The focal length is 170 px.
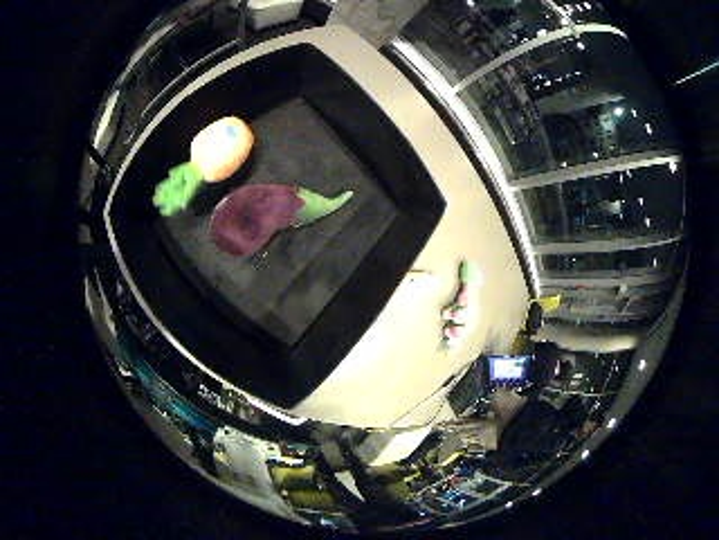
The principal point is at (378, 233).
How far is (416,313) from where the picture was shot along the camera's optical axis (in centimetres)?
40.5

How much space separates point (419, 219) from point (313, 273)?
218 mm

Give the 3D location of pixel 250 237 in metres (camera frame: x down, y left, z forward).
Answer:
(0.016, 0.173, 0.187)

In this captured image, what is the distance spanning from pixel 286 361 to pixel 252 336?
0.07 metres

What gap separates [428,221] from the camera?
28.2 cm

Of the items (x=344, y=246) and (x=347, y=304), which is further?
(x=344, y=246)

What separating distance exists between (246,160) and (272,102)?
129mm

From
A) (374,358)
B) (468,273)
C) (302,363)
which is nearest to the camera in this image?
(302,363)

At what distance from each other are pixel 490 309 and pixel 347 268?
26.73 inches

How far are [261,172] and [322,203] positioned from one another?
0.13 m

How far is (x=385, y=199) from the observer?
1.229ft

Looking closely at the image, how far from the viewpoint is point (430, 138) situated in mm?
476

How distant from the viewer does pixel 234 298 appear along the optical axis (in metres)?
0.21

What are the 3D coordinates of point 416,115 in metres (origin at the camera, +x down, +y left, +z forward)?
(-0.338, -0.110, 0.458)

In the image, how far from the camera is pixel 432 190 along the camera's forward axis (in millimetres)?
278

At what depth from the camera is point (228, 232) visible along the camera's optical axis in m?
0.17

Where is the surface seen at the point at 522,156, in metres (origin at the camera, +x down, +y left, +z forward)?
(-1.067, -2.188, 1.983)

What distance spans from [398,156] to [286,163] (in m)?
0.20

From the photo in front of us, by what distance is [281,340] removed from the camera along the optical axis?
24.0 centimetres

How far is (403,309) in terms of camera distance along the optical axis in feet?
1.27

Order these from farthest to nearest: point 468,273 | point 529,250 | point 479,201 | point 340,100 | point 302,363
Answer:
point 529,250
point 479,201
point 468,273
point 340,100
point 302,363

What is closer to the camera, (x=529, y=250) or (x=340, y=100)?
(x=340, y=100)
